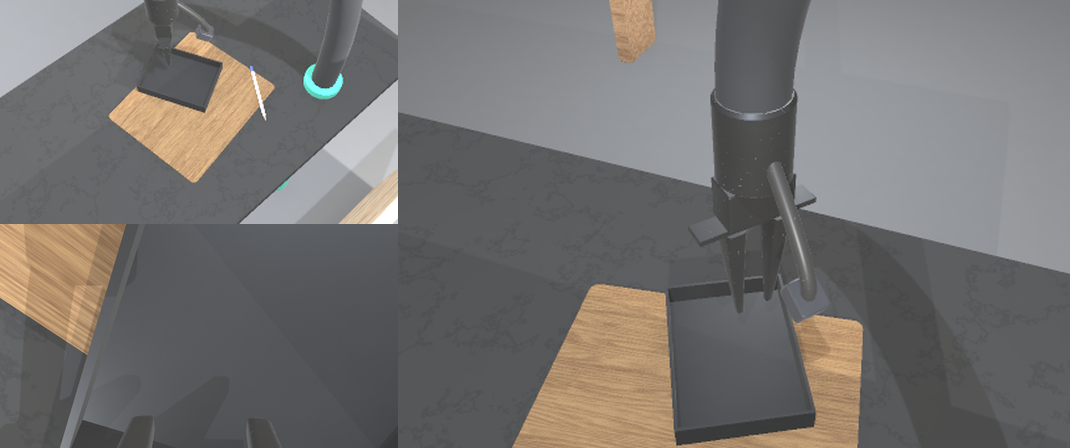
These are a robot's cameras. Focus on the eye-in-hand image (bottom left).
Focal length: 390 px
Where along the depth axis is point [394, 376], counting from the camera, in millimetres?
147
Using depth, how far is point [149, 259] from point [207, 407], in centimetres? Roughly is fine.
6
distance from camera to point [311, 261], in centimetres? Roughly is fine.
13
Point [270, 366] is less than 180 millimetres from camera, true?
yes
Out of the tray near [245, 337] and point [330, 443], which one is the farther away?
point [330, 443]
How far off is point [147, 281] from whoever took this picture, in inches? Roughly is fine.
5
